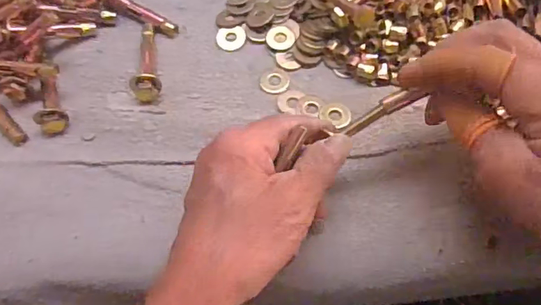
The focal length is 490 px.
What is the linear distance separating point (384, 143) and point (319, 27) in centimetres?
9.9

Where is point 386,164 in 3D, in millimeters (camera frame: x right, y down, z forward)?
(72, 8, 305)

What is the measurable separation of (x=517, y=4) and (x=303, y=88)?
6.06 inches

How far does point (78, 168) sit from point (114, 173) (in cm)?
2.4

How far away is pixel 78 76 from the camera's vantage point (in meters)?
0.343

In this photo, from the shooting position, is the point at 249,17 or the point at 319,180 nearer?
the point at 319,180

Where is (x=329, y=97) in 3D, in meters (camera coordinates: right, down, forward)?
(0.040, -0.037, 0.331)

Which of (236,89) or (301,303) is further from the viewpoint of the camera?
(236,89)

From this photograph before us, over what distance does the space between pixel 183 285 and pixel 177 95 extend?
0.499ft

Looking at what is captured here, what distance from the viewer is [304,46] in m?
0.347

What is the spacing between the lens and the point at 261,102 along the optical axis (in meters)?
0.331

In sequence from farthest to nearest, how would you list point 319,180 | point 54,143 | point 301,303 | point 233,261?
point 54,143 > point 301,303 > point 319,180 > point 233,261

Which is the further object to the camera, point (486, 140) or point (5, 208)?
point (5, 208)

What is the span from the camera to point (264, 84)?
1.110ft

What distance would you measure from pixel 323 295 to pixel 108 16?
0.820 feet

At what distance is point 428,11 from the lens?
32.7 cm

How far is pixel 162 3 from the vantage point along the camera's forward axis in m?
0.370

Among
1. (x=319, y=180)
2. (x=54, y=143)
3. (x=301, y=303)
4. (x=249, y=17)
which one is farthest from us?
(x=249, y=17)

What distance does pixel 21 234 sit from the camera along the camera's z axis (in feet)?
0.944

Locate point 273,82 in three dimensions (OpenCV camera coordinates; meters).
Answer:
(0.002, -0.048, 0.338)

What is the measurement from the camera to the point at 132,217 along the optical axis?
0.962 feet

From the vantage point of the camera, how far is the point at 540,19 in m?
0.327

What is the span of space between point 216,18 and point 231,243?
20.5cm
